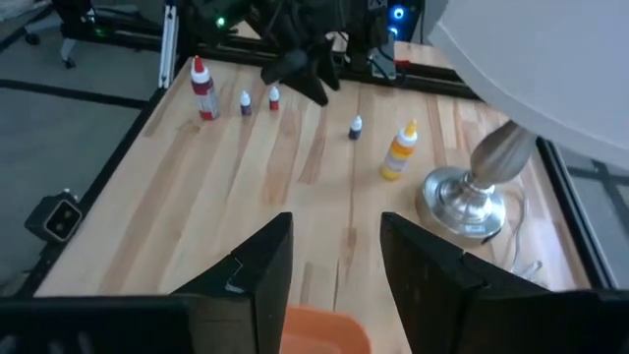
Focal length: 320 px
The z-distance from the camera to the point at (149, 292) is 397 mm.
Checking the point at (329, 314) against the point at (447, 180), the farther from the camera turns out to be the point at (447, 180).
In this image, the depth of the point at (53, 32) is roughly 2082 mm.
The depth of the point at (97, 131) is 1652 mm.
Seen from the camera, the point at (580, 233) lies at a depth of 487 mm.
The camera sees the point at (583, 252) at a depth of 474 mm.
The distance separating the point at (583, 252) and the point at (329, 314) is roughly 416 mm.
